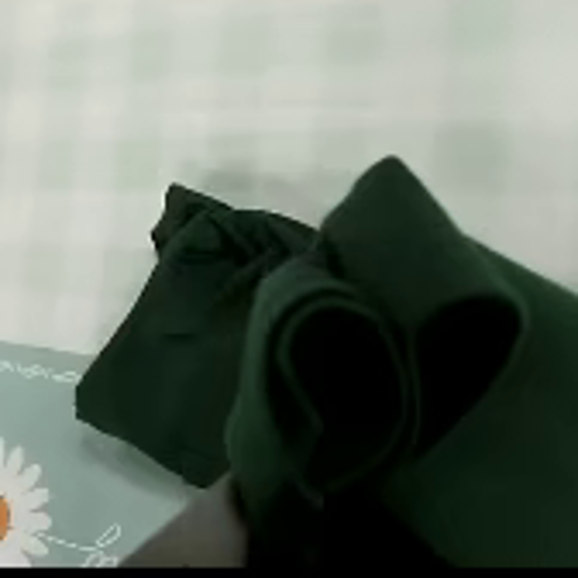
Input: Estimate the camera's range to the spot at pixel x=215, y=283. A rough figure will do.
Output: 0.48 m
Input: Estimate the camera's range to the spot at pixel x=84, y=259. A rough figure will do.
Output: 0.57 m
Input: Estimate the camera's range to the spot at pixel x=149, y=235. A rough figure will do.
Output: 0.54 m
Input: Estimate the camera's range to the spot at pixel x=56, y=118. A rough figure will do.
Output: 0.59 m
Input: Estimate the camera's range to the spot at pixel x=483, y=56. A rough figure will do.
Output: 0.44 m
